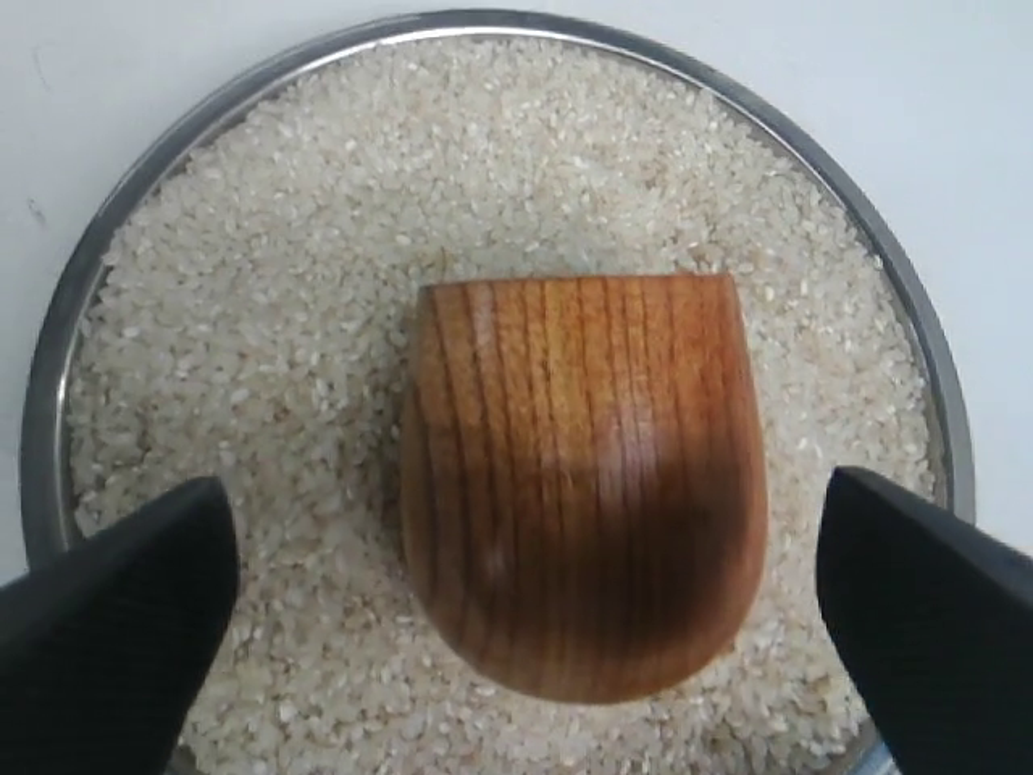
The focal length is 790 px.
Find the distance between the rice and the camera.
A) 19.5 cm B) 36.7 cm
A

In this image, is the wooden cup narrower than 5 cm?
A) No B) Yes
A

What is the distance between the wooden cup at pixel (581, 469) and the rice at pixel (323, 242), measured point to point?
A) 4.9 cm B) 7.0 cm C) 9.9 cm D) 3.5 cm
C

